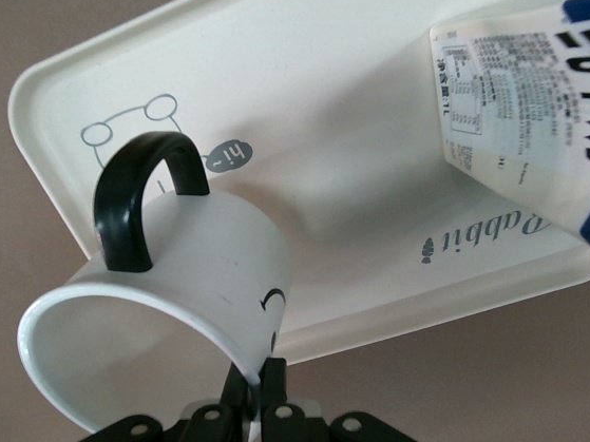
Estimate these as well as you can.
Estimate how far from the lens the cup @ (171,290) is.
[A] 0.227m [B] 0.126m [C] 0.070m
B

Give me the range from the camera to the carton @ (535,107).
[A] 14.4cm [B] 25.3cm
A

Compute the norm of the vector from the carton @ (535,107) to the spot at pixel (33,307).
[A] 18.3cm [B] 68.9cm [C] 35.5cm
A

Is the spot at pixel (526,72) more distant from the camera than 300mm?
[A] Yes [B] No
B

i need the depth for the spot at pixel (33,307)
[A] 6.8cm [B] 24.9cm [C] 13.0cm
C

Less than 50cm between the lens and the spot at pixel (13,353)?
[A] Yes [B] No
A

